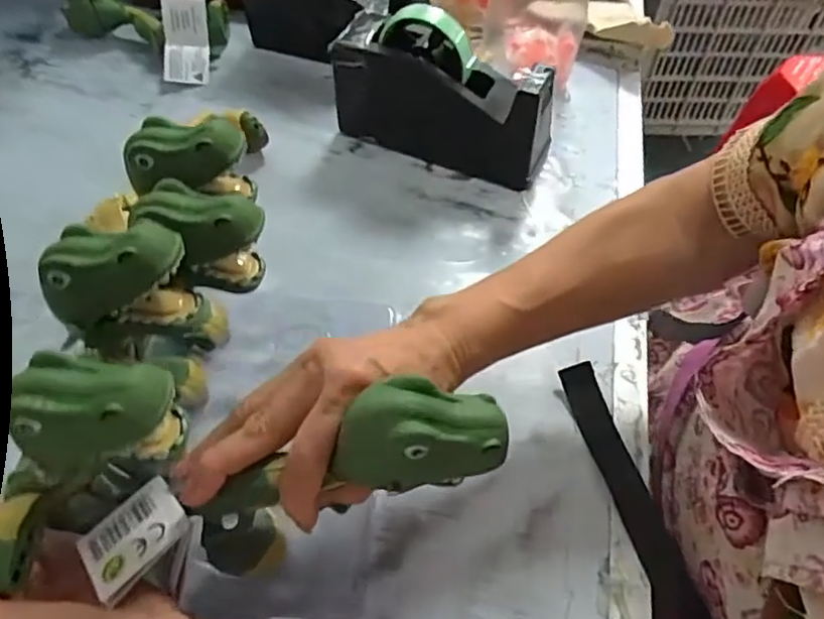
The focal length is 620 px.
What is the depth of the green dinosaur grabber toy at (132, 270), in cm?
29.9
